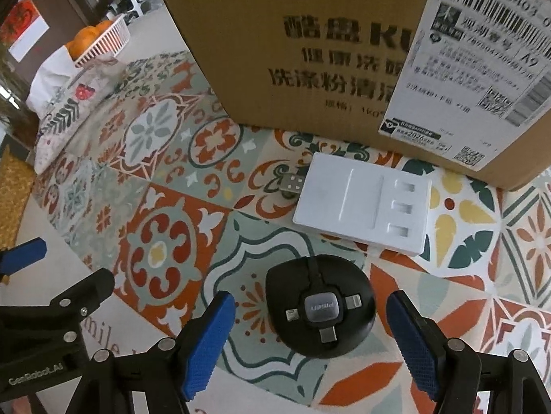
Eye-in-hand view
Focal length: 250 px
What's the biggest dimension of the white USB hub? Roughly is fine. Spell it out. nine centimetres
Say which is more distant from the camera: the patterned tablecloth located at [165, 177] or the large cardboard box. the patterned tablecloth
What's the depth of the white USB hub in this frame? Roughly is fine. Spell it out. fourteen centimetres
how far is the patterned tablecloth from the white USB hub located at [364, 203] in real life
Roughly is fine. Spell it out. sixteen centimetres
